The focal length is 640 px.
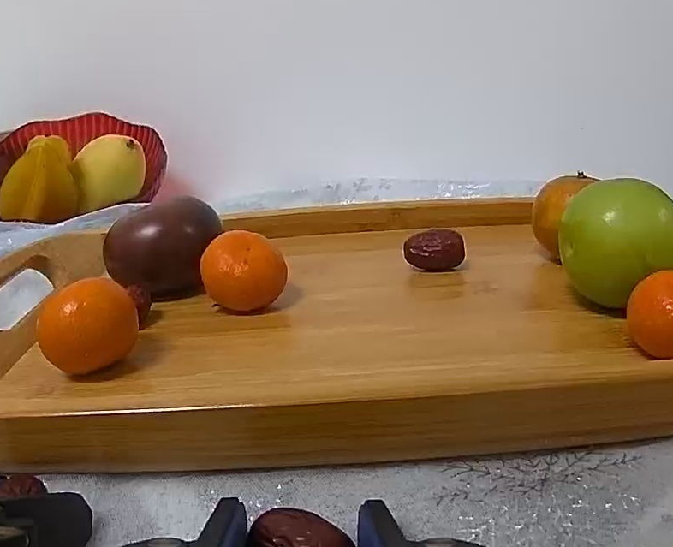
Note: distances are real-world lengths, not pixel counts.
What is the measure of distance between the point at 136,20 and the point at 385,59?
0.306m

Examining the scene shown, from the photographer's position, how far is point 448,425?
0.184 metres

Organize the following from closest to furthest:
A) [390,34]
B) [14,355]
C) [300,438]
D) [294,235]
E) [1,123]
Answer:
[300,438] → [14,355] → [294,235] → [390,34] → [1,123]

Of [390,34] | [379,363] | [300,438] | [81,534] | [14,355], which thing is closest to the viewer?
[81,534]

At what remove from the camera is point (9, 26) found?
732 millimetres

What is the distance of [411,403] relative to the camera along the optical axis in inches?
7.13

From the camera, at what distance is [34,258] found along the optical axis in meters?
0.339

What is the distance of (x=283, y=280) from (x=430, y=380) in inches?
4.94

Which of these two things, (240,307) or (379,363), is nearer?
(379,363)

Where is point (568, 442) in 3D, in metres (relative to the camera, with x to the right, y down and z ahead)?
(0.074, 0.052, 0.187)

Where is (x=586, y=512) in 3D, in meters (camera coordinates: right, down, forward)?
(0.072, 0.066, 0.162)

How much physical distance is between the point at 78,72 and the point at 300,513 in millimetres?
760

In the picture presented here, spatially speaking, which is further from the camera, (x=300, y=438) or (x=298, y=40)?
(x=298, y=40)

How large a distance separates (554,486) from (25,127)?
28.20 inches

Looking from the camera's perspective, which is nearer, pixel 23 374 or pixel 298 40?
pixel 23 374

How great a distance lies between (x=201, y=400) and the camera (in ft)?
0.602

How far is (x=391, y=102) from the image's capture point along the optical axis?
72.5 cm

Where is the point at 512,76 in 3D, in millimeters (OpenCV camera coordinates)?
(204, -232, 700)

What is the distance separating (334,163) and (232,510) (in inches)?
25.69

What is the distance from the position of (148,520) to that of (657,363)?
16.6 centimetres

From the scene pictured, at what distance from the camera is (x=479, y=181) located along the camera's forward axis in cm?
73.9

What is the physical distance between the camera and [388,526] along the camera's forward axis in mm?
115

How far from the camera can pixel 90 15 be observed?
72.1cm
